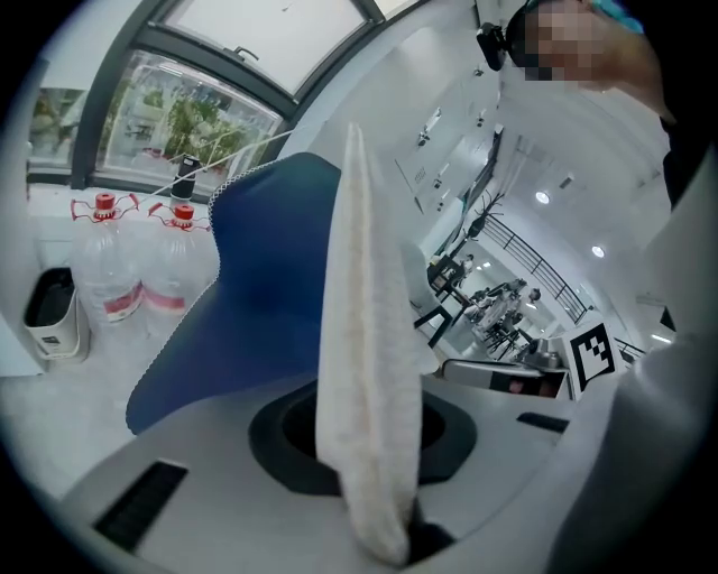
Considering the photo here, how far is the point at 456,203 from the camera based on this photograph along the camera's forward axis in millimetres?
1129

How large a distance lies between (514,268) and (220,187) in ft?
22.481

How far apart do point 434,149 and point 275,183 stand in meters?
0.633

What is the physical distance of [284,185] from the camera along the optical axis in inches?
12.82

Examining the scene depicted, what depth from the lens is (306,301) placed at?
1.461 feet

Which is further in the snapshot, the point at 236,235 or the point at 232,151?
the point at 232,151

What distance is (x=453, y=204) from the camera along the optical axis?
1136 mm

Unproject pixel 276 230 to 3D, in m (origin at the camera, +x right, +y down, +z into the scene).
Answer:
(-0.179, -0.118, 0.347)

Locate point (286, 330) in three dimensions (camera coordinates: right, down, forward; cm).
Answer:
(-18.4, 12.3, 41.3)

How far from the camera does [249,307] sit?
38.8cm

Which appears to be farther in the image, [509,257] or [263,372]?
[509,257]

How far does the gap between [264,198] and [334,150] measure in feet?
1.435

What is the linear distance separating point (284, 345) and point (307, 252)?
0.232m

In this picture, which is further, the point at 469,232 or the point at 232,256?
the point at 469,232

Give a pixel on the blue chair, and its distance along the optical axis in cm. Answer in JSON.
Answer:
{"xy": [269, 302], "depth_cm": 42.4}

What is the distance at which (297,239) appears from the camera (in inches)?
14.61

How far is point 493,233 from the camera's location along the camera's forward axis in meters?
4.782

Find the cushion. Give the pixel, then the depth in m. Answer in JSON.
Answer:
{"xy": [260, 280], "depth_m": 0.391}

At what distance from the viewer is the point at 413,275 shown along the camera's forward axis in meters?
0.934
